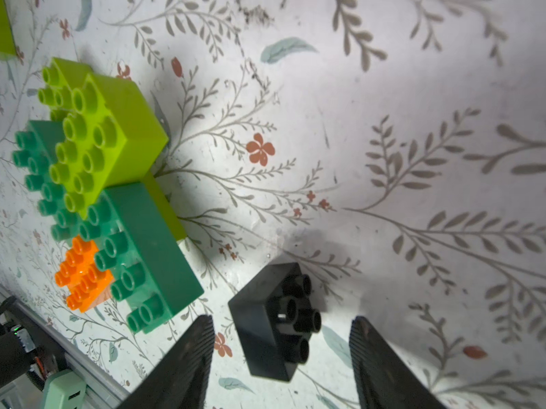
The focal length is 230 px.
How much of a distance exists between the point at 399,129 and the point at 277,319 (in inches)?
3.02

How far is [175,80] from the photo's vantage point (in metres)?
0.123

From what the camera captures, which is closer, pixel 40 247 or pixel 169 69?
pixel 169 69

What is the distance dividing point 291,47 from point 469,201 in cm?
8.3

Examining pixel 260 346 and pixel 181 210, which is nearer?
pixel 260 346

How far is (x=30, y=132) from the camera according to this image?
13.2cm

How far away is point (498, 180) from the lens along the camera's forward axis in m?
0.068

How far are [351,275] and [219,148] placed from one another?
0.281 feet

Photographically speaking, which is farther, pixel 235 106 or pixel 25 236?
pixel 25 236

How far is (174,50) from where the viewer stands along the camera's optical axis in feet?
0.391

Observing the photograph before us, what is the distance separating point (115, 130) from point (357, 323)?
121 millimetres

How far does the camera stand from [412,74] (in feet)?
0.240

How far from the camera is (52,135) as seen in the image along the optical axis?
0.132 metres

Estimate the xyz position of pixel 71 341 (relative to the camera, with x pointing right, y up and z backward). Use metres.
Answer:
(-0.259, -0.165, -0.308)

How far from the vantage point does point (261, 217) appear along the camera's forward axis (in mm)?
116

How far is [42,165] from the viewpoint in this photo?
0.129 m

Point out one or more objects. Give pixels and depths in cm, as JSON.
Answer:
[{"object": "loose black square brick", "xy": [276, 325], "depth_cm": 8.4}]

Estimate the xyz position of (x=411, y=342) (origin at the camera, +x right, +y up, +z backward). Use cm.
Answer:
(5.7, -5.3, -9.3)
